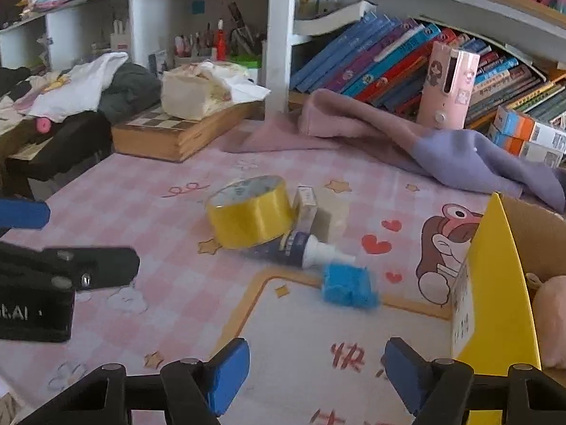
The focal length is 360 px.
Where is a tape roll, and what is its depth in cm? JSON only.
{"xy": [249, 212], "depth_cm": 31.5}
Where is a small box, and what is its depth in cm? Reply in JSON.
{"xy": [516, 124], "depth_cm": 51.5}
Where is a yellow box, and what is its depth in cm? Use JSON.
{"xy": [495, 264], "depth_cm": 23.5}
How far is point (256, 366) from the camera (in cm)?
26.4
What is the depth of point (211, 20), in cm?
79.1
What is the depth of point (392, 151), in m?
0.535
